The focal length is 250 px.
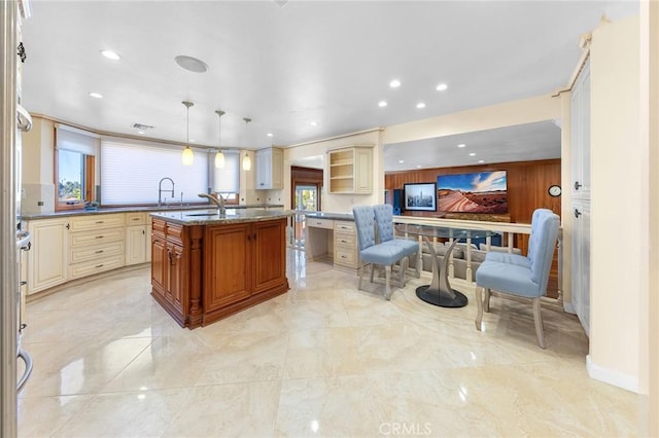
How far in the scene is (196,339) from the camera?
6.72 feet

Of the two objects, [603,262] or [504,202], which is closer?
[603,262]

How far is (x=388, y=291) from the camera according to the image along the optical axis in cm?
288

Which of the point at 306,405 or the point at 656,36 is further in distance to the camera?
the point at 306,405

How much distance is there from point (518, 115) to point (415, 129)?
1244 mm

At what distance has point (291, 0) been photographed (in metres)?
1.47

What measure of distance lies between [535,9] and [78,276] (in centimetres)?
534

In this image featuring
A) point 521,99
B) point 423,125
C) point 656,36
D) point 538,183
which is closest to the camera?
point 656,36

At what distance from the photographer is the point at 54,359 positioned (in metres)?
1.78

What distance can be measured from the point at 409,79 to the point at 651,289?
2360mm

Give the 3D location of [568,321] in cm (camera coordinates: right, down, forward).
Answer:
(225, 96, 238)

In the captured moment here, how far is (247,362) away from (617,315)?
7.87 ft

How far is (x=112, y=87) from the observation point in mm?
2605

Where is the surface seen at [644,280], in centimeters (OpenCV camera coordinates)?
(89, 17, 72)

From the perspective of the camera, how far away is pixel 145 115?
344 centimetres

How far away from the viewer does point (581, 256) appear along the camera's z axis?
2217mm

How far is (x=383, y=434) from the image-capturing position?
124cm

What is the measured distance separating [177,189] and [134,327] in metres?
3.52

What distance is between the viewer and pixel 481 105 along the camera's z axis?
3.13 meters

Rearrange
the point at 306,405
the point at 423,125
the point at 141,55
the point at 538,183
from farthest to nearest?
the point at 538,183, the point at 423,125, the point at 141,55, the point at 306,405

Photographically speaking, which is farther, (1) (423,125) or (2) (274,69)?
(1) (423,125)

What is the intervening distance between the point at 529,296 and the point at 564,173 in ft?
5.32

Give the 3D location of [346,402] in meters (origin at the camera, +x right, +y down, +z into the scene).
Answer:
(0.10, 1.04, 1.43)
